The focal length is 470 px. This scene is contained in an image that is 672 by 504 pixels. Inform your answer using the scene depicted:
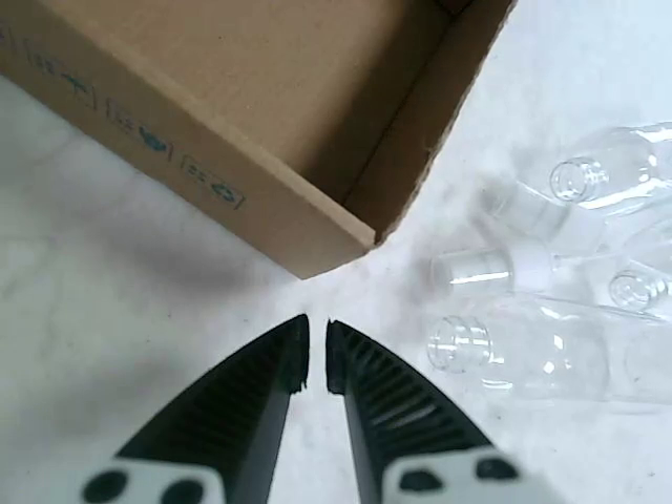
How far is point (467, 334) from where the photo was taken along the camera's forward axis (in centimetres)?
17.0

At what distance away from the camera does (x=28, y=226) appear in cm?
15.1

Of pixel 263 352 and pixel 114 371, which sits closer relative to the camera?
pixel 263 352

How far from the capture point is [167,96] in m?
0.111

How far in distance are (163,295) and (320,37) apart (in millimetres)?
120

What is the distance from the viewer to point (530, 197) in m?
0.224

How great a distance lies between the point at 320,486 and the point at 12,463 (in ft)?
0.318

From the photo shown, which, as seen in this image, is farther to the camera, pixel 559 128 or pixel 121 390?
pixel 559 128

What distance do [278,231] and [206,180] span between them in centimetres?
2.7

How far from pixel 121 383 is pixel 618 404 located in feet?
0.713

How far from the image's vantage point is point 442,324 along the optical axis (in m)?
0.181

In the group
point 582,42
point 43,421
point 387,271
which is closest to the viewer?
point 43,421

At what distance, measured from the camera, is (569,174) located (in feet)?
0.779

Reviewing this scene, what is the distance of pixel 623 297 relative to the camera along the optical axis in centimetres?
23.2

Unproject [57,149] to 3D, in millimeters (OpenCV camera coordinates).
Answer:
(-97, -34, 159)

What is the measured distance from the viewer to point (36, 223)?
152 mm

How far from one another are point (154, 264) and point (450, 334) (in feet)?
0.356

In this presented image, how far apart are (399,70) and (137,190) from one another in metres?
0.122

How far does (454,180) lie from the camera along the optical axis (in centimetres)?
21.8

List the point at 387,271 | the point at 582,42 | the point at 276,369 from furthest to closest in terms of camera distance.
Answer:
the point at 582,42 > the point at 387,271 > the point at 276,369

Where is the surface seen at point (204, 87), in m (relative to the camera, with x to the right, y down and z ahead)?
(-0.052, -0.061, 0.174)

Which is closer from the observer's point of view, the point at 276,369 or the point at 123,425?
the point at 276,369

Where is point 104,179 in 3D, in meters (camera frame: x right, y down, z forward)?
(-0.083, -0.025, 0.163)
